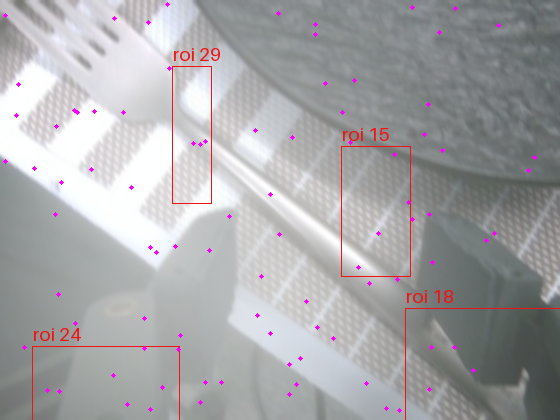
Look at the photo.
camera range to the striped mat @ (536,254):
10.7 centimeters.
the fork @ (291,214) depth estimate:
10.9 centimeters.
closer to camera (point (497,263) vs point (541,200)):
Point (497,263).
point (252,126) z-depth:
11.4 centimeters.
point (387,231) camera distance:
10.9 centimeters.
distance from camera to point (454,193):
11.0 centimeters.
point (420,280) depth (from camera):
10.5 centimeters.
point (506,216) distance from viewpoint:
10.9 centimeters.
